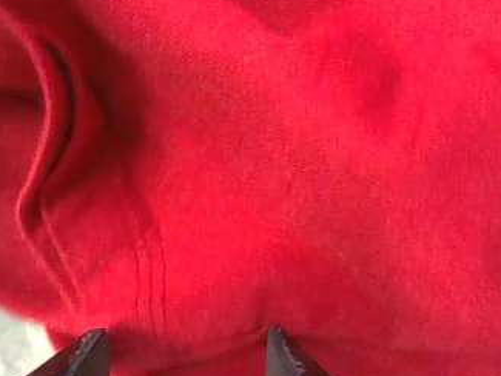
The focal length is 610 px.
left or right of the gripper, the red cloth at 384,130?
Right.

